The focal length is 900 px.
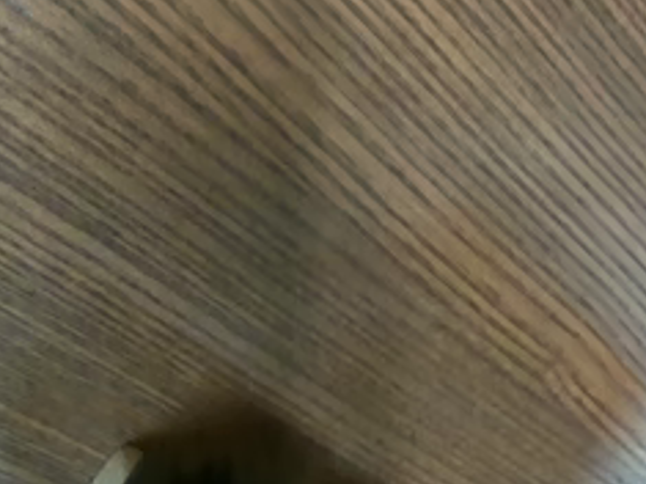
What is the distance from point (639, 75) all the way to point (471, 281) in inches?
1.98

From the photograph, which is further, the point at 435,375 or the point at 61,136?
the point at 435,375

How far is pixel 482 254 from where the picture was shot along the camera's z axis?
176 mm

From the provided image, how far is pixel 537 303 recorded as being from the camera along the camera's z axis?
7.35 inches

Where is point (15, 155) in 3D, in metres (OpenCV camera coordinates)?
(-0.048, -0.013, 0.133)

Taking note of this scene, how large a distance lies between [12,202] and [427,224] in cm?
7.5

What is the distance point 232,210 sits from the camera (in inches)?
5.97

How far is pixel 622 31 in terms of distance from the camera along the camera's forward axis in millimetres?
171

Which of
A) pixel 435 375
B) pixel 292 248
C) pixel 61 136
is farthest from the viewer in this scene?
pixel 435 375

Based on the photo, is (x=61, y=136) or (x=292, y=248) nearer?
(x=61, y=136)

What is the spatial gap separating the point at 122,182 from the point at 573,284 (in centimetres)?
9.6

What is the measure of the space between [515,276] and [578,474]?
0.06 m

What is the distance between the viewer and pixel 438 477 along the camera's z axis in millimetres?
193

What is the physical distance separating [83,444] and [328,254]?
55mm

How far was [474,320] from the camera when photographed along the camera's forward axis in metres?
0.18

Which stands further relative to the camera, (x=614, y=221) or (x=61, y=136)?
(x=614, y=221)

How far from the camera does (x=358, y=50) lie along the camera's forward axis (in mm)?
150

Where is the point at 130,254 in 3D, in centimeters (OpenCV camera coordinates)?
(-3.2, 0.2, 14.7)

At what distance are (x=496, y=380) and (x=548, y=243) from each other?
30 mm

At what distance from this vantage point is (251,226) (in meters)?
0.15

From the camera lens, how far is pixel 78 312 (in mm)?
147

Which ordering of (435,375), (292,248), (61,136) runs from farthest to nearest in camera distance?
1. (435,375)
2. (292,248)
3. (61,136)

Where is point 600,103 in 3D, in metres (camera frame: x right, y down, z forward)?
(0.052, -0.027, 0.175)
